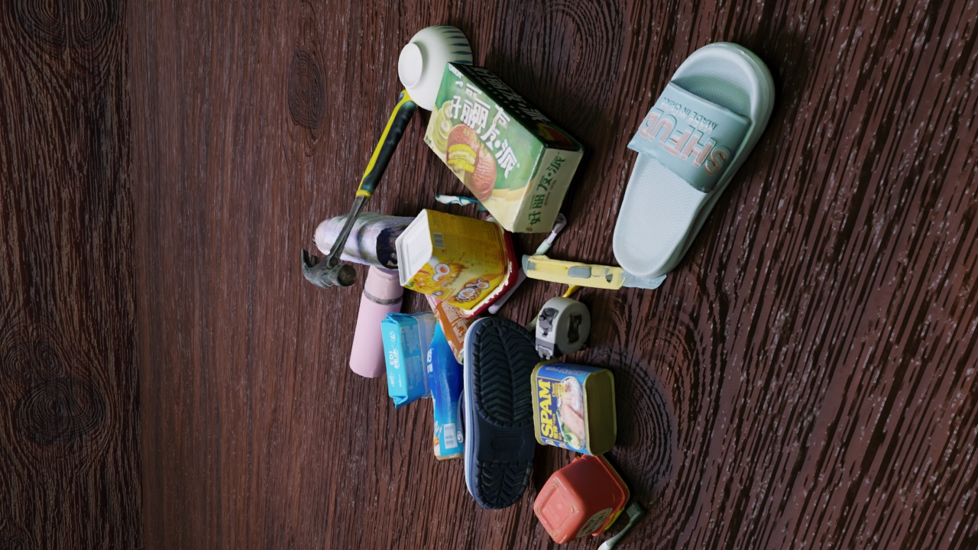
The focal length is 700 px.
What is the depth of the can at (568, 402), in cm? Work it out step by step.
Edges: (575, 364), (575, 452)
Actual span across the line of sight ≈ 10.2 cm
Span in the image = 452 − 364 = 88 px
Distance from the camera = focal length × actual span / span in the image = 700 × 10.2 / 88 = 81.1 cm
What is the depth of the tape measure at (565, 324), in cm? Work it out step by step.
Edges: (555, 297), (555, 358)
Actual span across the line of sight ≈ 7.0 cm
Span in the image = 358 − 297 = 61 px
Distance from the camera = focal length × actual span / span in the image = 700 × 7.0 / 61 = 80.3 cm
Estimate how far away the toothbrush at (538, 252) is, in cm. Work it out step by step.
Edges: (565, 216), (492, 314)
Actual span across the line of sight ≈ 15.4 cm
Span in the image = √((565 − 492)² + (314 − 216)²) = 122 px
Distance from the camera = focal length × actual span / span in the image = 700 × 15.4 / 122 = 88.4 cm
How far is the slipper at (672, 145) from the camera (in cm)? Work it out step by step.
Edges: (751, 51), (615, 260)
Actual span across the line of sight ≈ 23.7 cm
Span in the image = √((751 − 615)² + (260 − 51)²) = 249 px
Distance from the camera = focal length × actual span / span in the image = 700 × 23.7 / 249 = 66.6 cm
